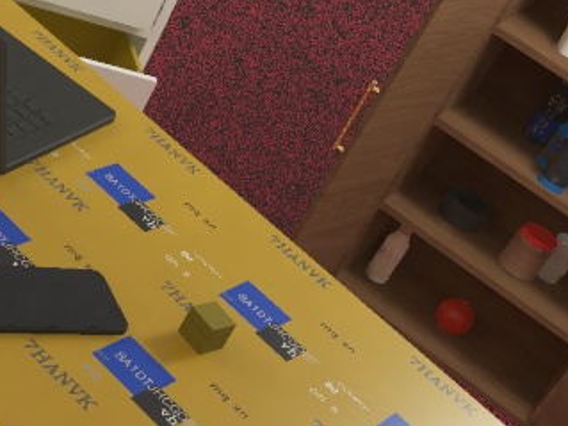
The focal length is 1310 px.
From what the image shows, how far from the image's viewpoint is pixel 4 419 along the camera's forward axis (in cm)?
96.1

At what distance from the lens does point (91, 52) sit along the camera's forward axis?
2164 millimetres

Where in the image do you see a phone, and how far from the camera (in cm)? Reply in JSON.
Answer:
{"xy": [31, 300], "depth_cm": 107.0}

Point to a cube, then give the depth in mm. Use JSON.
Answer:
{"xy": [207, 327], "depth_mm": 1124}

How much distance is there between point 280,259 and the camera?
4.329 ft

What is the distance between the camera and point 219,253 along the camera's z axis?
4.183 feet

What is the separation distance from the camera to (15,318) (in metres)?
1.043
